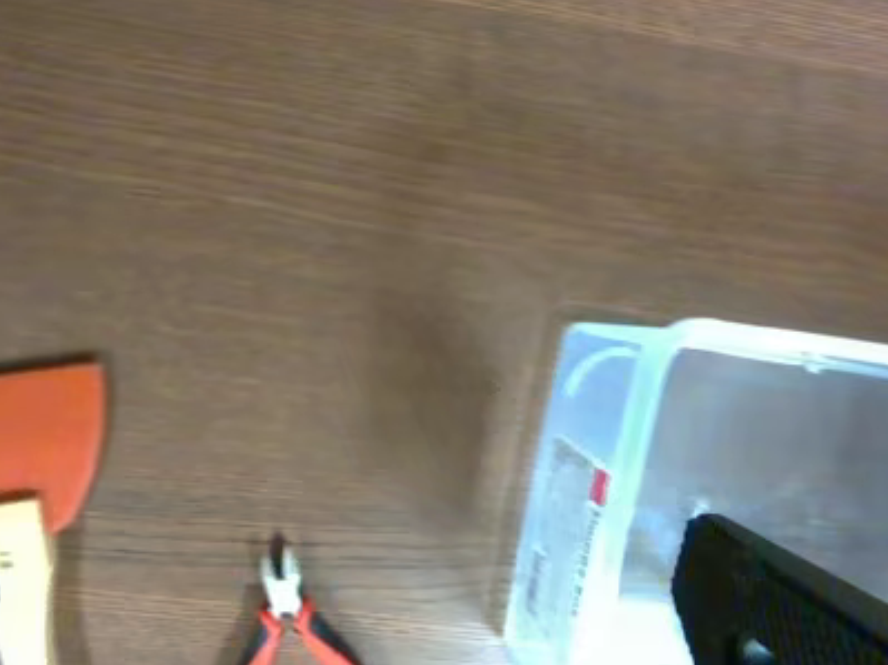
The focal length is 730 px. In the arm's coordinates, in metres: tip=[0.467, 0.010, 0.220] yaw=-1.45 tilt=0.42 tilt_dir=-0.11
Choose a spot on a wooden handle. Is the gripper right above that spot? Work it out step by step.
Wooden handle: pixel (18, 543)
Where the gripper would land: (286, 349)
Error right in the picture ≈ -0.113 m
Error up in the picture ≈ -0.081 m
Picture right, in the arm's axes = (cos(yaw), sin(yaw)) = (cos(-1.45), sin(-1.45)) = (0.121, -0.993)
Picture up, in the arm's axes = (-sin(yaw), cos(yaw)) = (0.993, 0.121)
Move = error right × picture right + error up × picture up = -0.113 × (0.121, -0.993) + (-0.081) × (0.993, 0.121) = (-0.094, 0.102) m
Target = tip + move = (0.467, 0.010) + (-0.094, 0.102) = (0.373, 0.112) m
Length of the move = √((-0.094)² + 0.102²) = 0.139 m
Lined up (within 0.02 m)? 0.139 ≥ 0.02, so no
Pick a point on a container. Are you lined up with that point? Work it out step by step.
Container: pixel (864, 445)
Where the gripper would land: (286, 349)
Error right in the picture ≈ 0.287 m
Error up in the picture ≈ -0.048 m
Picture right, in the arm's axes = (cos(yaw), sin(yaw)) = (cos(-1.45), sin(-1.45)) = (0.121, -0.993)
Picture up, in the arm's axes = (-sin(yaw), cos(yaw)) = (0.993, 0.121)
Move = error right × picture right + error up × picture up = 0.287 × (0.121, -0.993) + (-0.048) × (0.993, 0.121) = (-0.013, -0.291) m
Target = tip + move = (0.467, 0.010) + (-0.013, -0.291) = (0.454, -0.281) m
Length of the move = √((-0.013)² + (-0.291)²) = 0.291 m
Lined up (within 0.02 m)? 0.291 ≥ 0.02, so no
